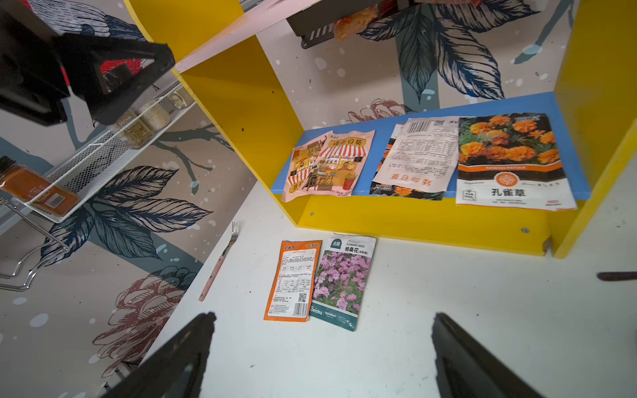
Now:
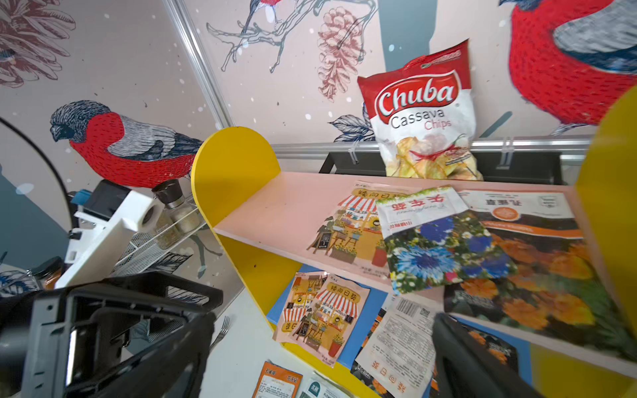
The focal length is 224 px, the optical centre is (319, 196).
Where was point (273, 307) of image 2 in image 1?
[276, 180]
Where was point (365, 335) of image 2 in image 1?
[378, 162]
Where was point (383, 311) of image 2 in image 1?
[393, 140]
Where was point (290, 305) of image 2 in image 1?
[293, 173]
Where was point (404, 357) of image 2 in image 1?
[424, 162]
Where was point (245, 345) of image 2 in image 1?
[259, 238]
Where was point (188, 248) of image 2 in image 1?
[171, 162]
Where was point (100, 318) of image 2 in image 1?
moved
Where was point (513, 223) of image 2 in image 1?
out of view
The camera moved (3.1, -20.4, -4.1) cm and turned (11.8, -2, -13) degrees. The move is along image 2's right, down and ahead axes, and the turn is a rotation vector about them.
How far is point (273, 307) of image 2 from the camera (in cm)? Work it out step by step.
Match in image 1: (276, 180)
Lens distortion: small, but non-square pixels can throw off triangulation
Depth by eye ≈ 55.5 cm
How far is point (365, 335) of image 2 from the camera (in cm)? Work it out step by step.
Match in image 1: (378, 162)
Lens distortion: small, but non-square pixels can throw off triangulation
Depth by eye ≈ 44.6 cm
